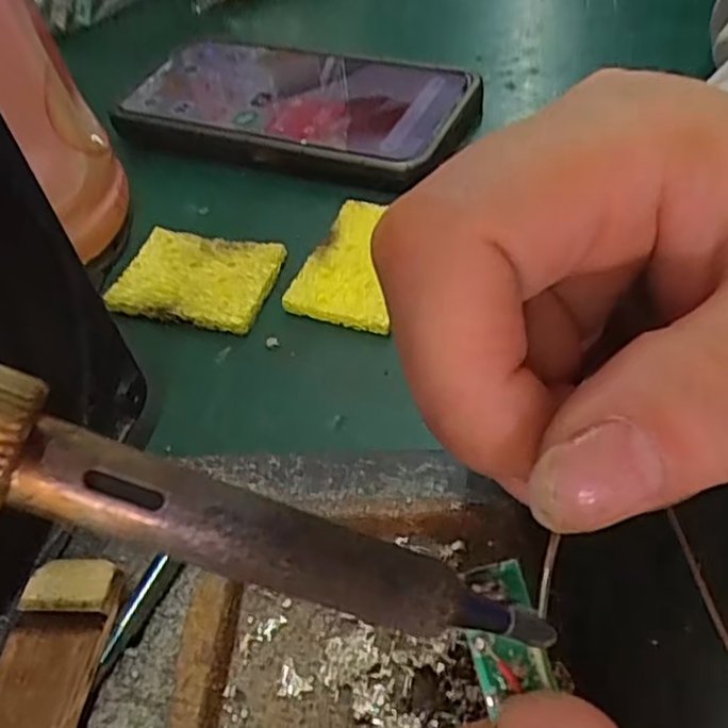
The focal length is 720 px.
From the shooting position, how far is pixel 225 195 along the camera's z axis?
29.4cm

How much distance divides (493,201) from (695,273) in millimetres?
40

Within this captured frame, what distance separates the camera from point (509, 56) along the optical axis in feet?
1.107

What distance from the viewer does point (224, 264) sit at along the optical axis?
0.259 metres

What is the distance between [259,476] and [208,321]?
0.072m

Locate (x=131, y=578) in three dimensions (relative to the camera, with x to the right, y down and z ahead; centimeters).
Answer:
(-5.6, 5.2, 17.5)

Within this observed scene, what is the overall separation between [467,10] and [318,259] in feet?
0.706

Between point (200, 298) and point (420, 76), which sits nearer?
point (200, 298)

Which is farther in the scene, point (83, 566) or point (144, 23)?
point (144, 23)

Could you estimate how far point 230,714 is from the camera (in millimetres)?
159

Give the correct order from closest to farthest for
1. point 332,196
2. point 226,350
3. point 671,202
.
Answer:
point 671,202
point 226,350
point 332,196

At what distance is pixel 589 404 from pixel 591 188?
2.9cm

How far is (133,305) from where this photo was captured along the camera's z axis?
25.1 cm

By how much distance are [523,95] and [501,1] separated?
3.94 inches

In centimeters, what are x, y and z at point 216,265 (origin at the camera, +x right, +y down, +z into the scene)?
(-5.3, -3.5, 25.8)

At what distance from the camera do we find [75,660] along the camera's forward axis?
0.155 meters

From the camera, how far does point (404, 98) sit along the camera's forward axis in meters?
0.304

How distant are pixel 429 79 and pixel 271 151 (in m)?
0.074

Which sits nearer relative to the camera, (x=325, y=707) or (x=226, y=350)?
(x=325, y=707)

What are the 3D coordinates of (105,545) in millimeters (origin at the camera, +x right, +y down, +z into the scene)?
(-65, 46, 183)

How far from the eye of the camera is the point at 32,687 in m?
0.155

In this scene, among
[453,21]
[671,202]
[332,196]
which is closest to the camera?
[671,202]

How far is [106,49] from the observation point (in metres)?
0.401
